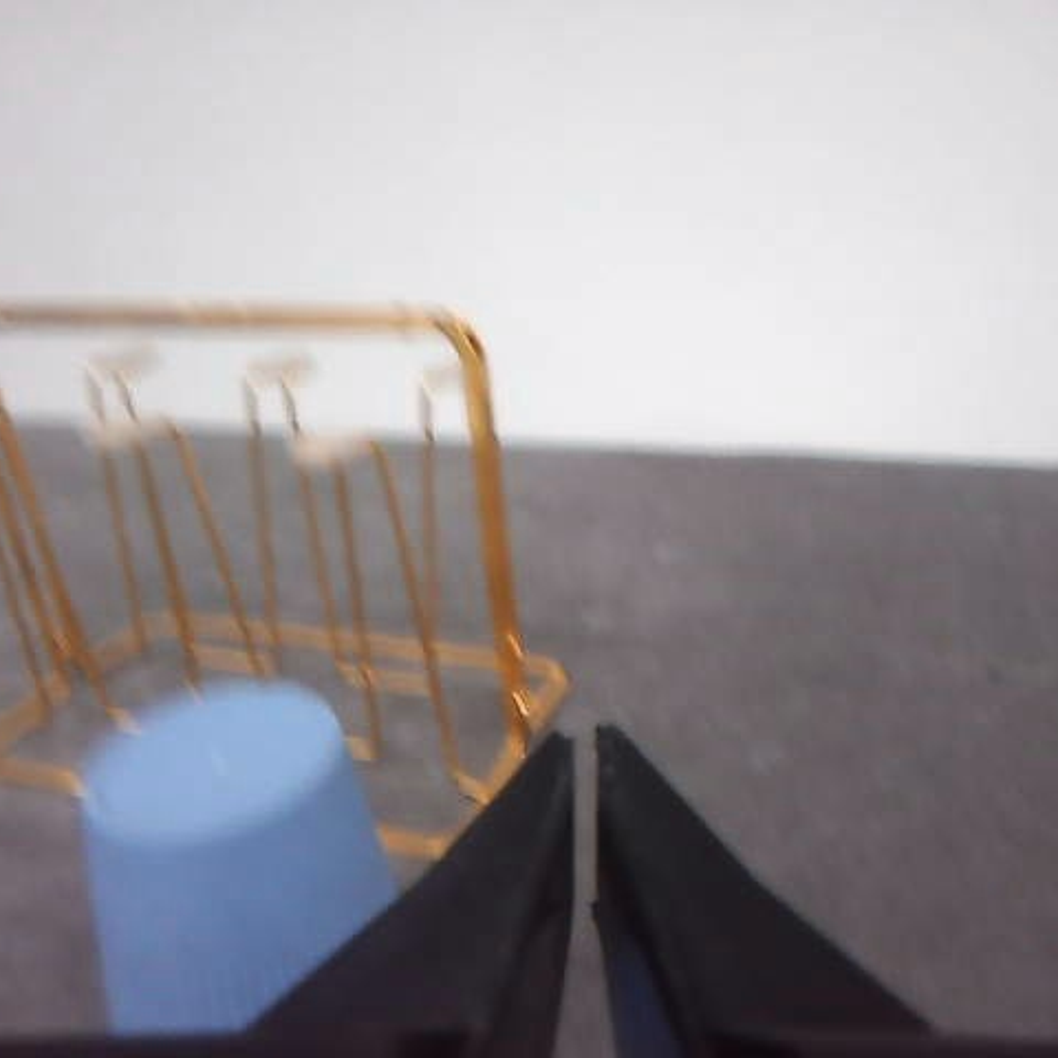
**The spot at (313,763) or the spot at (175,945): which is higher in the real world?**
The spot at (313,763)

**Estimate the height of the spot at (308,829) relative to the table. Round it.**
Approx. 10 cm

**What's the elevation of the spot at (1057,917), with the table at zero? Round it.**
Approx. 0 cm

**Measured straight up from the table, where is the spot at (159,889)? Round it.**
Approx. 10 cm

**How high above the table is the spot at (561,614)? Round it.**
Approx. 0 cm

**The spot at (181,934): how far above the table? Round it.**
Approx. 9 cm

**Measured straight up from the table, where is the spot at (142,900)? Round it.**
Approx. 9 cm

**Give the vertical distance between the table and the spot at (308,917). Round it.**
Approx. 8 cm

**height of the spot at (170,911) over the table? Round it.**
Approx. 9 cm

